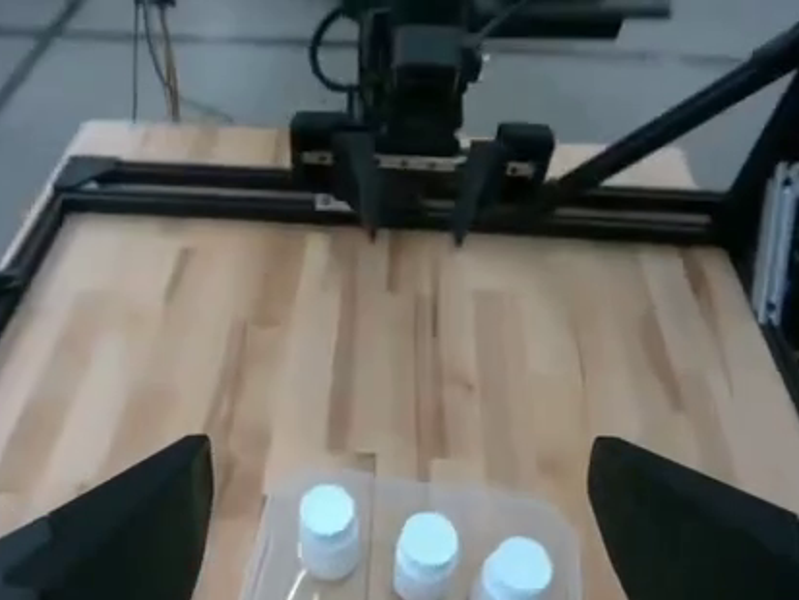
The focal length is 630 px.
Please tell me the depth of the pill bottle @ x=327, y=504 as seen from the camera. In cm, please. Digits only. 44.6
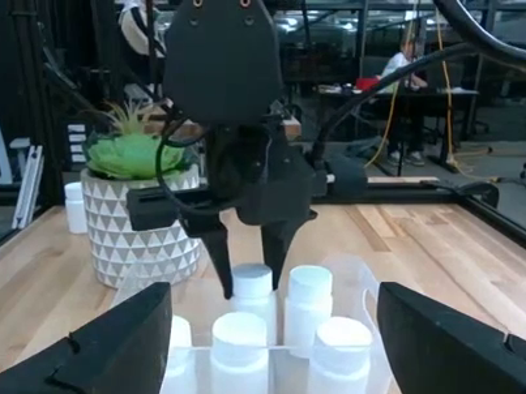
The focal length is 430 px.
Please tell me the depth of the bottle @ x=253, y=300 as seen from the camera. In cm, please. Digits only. 34.8
